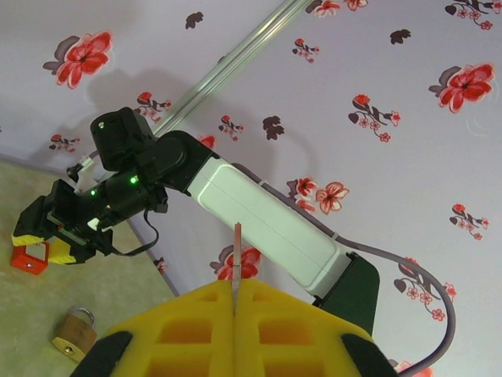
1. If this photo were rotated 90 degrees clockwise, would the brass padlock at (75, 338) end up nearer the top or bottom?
Top.
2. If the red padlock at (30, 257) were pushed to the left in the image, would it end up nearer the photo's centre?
No.
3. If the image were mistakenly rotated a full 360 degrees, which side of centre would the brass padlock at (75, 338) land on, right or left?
Left.
